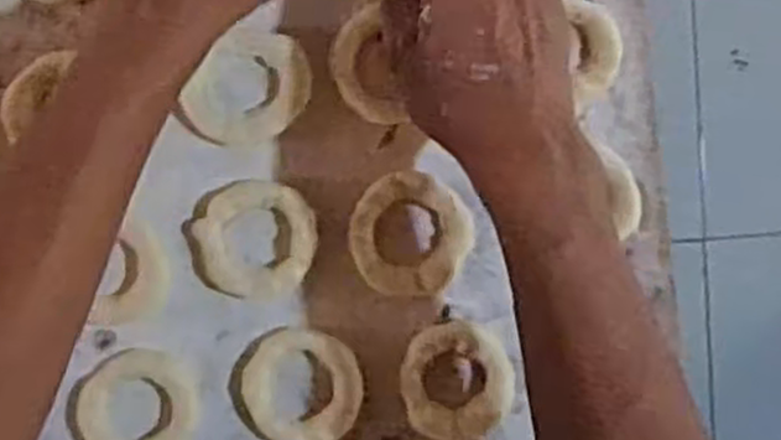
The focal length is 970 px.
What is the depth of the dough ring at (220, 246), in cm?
50.2
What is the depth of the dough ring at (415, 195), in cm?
50.2
